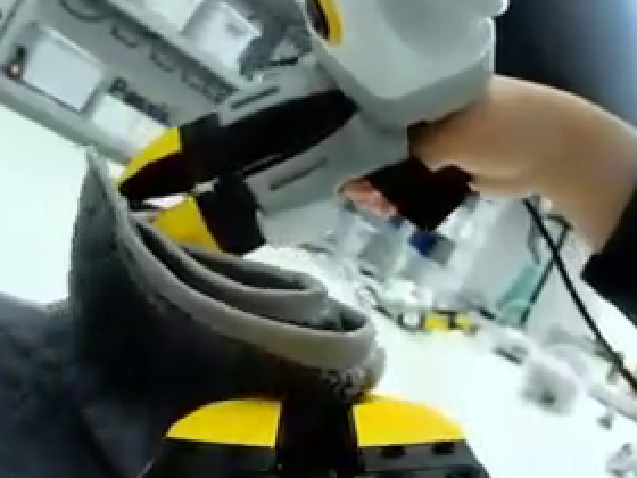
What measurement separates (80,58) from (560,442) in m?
2.30

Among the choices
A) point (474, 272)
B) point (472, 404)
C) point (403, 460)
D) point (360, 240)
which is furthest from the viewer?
point (474, 272)

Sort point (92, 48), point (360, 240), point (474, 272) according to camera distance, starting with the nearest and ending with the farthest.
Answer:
point (92, 48)
point (360, 240)
point (474, 272)

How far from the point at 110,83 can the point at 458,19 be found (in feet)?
8.88

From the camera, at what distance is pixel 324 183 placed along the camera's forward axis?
19.1 cm

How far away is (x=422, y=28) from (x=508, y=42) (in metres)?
3.82

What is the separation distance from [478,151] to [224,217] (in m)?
0.12

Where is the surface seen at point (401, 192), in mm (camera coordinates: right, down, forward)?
(36, -20, 205)

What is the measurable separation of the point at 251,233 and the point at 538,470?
0.45 metres

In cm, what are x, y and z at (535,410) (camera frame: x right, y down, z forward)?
(39.3, 32.2, 77.9)

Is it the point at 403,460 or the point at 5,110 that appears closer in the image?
the point at 403,460

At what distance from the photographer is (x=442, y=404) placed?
552 mm

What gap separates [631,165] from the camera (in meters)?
0.21

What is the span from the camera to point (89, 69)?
201.9cm

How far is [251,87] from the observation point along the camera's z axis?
242mm

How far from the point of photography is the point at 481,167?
8.69 inches

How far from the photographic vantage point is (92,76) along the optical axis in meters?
2.04

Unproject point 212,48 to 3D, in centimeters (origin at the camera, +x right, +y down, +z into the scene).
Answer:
(-50.0, -88.7, 210.8)

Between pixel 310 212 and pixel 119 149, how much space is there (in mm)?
2300

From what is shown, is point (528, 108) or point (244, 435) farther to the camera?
point (528, 108)

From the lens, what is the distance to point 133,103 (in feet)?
8.48

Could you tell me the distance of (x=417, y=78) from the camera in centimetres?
17.2

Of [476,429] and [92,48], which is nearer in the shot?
[476,429]
